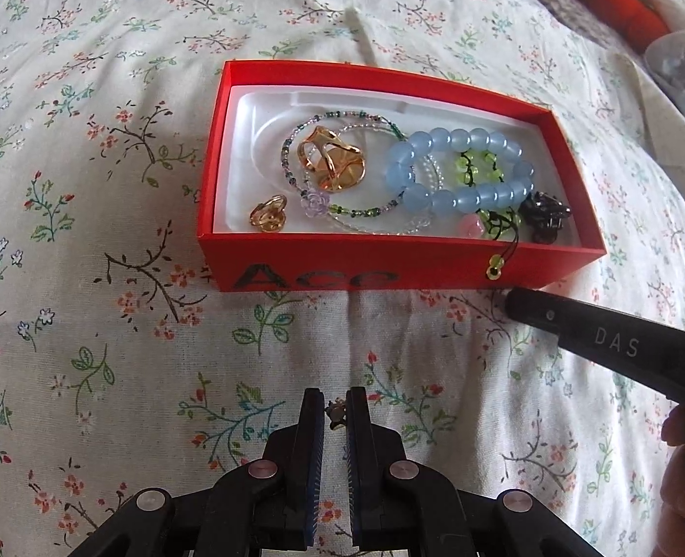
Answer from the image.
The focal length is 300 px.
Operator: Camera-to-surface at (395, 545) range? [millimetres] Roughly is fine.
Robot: Approximately 60 mm
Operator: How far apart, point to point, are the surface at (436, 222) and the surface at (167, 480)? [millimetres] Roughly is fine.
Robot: Approximately 158 mm
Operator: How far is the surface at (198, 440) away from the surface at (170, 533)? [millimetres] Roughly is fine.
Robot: Approximately 80 mm
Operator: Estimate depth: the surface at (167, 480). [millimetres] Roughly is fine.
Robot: Approximately 120 mm
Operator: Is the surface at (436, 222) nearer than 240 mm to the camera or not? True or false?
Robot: True
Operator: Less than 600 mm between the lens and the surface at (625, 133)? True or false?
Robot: True
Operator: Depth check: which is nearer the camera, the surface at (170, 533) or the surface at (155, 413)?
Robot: The surface at (170, 533)
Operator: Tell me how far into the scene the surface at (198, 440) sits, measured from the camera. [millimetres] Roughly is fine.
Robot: Approximately 130 mm
